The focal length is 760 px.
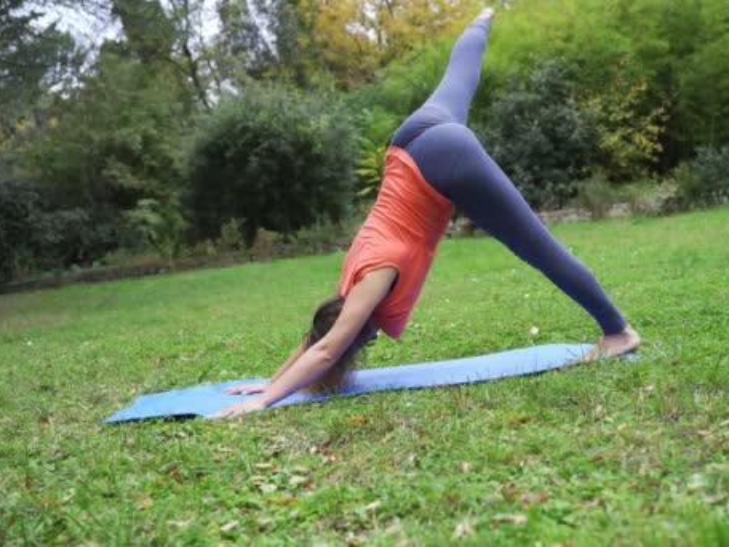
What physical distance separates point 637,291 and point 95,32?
10.1 metres

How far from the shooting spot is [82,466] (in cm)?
303

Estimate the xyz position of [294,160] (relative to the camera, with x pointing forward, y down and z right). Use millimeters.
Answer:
(15519, -2302, -1419)

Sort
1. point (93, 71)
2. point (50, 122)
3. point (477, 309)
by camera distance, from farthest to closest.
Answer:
point (50, 122), point (93, 71), point (477, 309)

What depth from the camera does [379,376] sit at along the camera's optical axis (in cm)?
420

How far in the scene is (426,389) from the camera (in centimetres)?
371

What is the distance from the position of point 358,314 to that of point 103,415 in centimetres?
155

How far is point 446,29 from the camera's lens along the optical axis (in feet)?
84.9

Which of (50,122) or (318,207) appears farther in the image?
(50,122)

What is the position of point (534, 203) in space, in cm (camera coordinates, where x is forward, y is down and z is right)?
(1550, -142, 349)

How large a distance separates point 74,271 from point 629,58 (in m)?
12.5

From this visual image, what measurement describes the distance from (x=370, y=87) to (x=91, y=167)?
313 inches

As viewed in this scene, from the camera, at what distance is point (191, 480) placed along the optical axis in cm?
277

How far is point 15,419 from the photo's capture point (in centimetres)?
413

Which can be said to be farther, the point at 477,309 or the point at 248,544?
the point at 477,309

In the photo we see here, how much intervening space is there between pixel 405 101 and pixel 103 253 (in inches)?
329

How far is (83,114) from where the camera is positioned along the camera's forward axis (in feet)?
63.9

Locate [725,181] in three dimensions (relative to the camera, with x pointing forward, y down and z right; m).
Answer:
(13.21, -1.61, 6.32)

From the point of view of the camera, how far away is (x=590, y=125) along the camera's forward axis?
1543 cm

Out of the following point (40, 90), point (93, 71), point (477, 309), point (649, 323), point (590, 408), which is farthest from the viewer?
point (93, 71)

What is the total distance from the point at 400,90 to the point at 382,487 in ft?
57.5

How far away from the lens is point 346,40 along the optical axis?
27.3m
